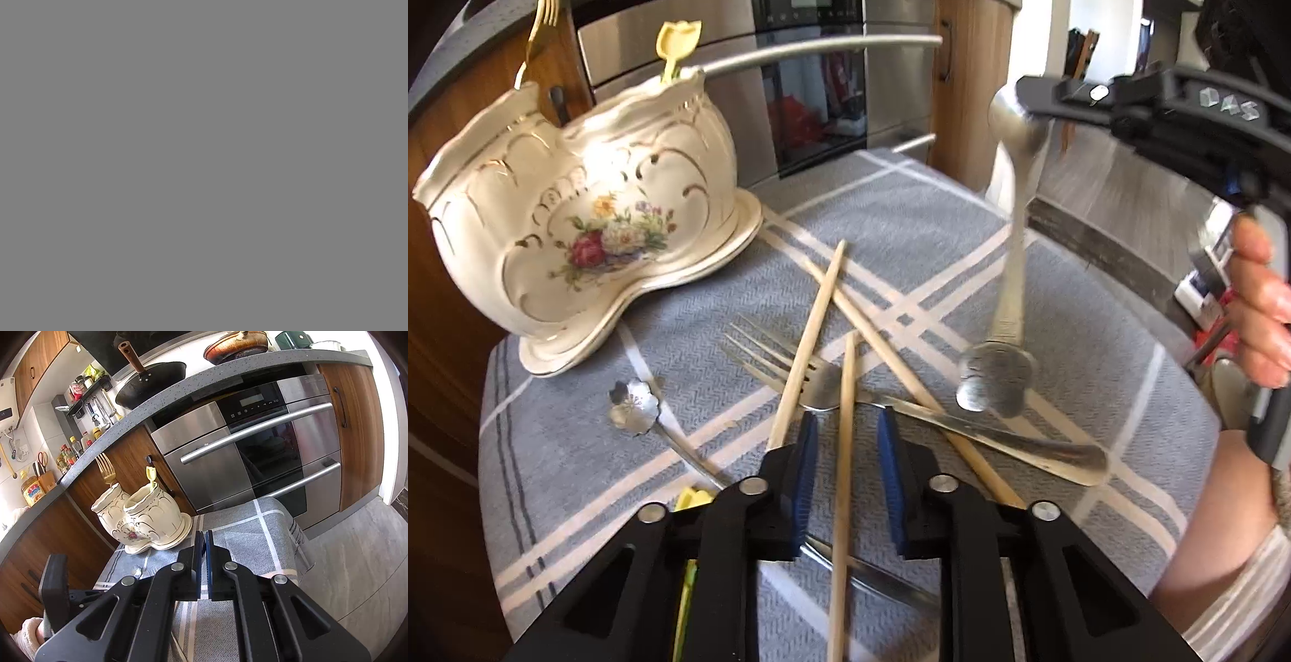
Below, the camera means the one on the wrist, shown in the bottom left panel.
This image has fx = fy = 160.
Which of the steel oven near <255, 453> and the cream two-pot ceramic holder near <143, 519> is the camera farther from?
steel oven
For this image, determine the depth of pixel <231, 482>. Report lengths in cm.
47.5
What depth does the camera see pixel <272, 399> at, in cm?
34.2
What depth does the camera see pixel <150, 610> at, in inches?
1.9
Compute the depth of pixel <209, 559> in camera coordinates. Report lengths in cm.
8.7
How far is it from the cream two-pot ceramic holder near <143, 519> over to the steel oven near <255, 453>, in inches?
13.9
